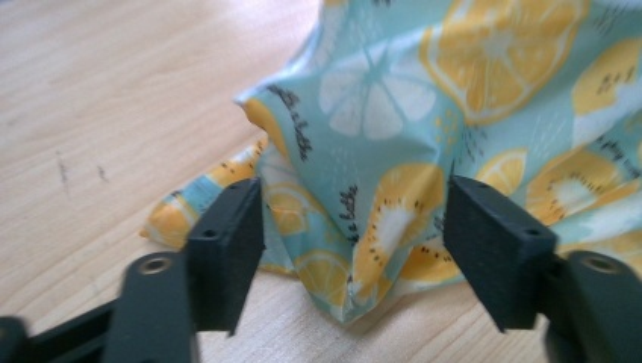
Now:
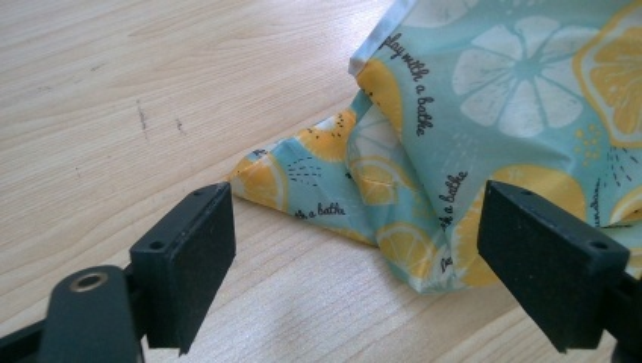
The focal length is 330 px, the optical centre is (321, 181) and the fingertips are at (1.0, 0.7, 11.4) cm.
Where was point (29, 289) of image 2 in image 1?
out of view
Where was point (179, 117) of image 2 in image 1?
[101, 164]
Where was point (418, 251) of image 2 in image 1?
[337, 278]
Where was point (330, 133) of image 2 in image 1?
[248, 165]
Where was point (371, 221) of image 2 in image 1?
[288, 252]
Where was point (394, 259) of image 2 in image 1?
[313, 290]
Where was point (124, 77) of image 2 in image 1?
[44, 128]
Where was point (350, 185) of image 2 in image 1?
[269, 216]
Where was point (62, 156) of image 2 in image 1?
out of view
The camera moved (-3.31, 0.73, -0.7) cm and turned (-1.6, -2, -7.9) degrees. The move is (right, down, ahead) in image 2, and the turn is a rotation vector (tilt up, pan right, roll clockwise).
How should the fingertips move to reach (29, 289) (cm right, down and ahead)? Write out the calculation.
Match in image 1: out of view, so can't triangulate
Depth: about 15.7 cm
Right of the camera = (x - centre x) * depth / focal length = (29 - 321) * 15.7 / 330 = -13.9 cm
Down from the camera = (y - centre y) * depth / focal length = (289 - 181) * 15.7 / 330 = 5.1 cm
Offset = (right, down, depth) - fingertips = (-13.9, 5.1, 15.7) - (1.0, 0.7, 11.4) = (-14.9, 4.4, 4.3) cm
Between the fingers? no
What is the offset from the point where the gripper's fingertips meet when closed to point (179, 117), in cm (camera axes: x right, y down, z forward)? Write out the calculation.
Match in image 1: (101, 164)
Lens distortion: small
With the camera's turn undone = (101, 164) rotated by (1.6, 2, 7.9) degrees = (122, 126)
Shift in x = 122 - 179 = -57 px
Pixels from centre = 122 - 321 = -199 px
Depth = (focal length * move right - pixels from centre * move ahead) / shift = (330 * (-3.31) - (-199) * (-0.7)) / (-57) = (-1092.3 - 139.3) / (-57) = -1231.6 / (-57) = 21.6 cm
Right of the camera = (x - centre x) * depth / focal length = (179 - 321) * 21.6 / 330 = -9.3 cm
Down from the camera = (y - centre y) * depth / focal length = (117 - 181) * 21.6 / 330 = -4.2 cm
Offset = (right, down, depth) - fingertips = (-9.3, -4.2, 21.6) - (1.0, 0.7, 11.4) = (-10.3, -4.9, 10.2) cm
Between the fingers? no
